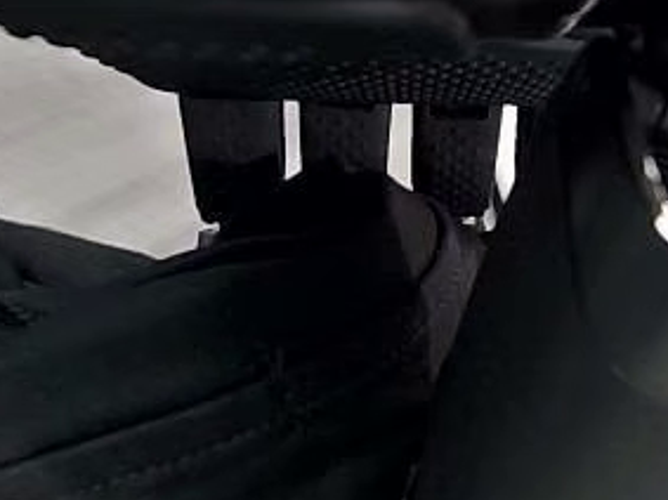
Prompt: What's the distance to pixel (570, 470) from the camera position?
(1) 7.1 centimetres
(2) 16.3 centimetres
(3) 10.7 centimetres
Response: (1) 7.1 centimetres

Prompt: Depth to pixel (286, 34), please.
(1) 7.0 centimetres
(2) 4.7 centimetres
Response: (1) 7.0 centimetres

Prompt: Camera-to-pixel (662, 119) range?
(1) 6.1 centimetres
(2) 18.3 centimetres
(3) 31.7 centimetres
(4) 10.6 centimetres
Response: (1) 6.1 centimetres

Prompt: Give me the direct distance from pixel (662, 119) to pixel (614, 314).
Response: 1.8 centimetres

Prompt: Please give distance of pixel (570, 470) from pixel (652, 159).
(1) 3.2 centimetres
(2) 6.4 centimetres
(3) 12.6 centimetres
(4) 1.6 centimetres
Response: (1) 3.2 centimetres

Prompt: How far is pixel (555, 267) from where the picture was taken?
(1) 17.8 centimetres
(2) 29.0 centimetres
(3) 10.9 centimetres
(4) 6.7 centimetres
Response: (4) 6.7 centimetres

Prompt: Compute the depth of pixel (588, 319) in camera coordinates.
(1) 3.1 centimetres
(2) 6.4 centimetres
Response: (2) 6.4 centimetres

